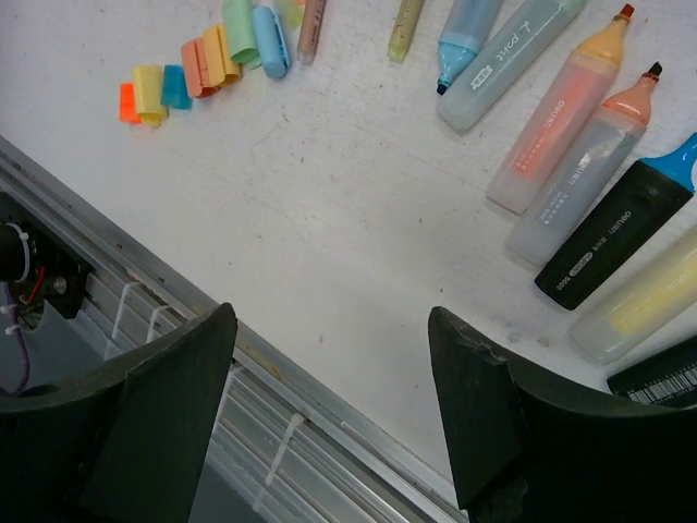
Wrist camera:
### How far into the scene is the caps at (211,60), counting from the camera? (in inches)
12.0 in

### What's the camera's distance to pixel (87,89)? (in inches)
16.2 in

### Say which is more distant from the camera: pixel (606,147) or pixel (39,64).
Pixel (39,64)

### please estimate depth for pixel (393,19)
(in inches)
10.0 in

### For this image, determine the depth of pixel (300,319). (in inches)
12.1 in

### What distance separates pixel (658,428) from the camera? (in inches)
1.7 in

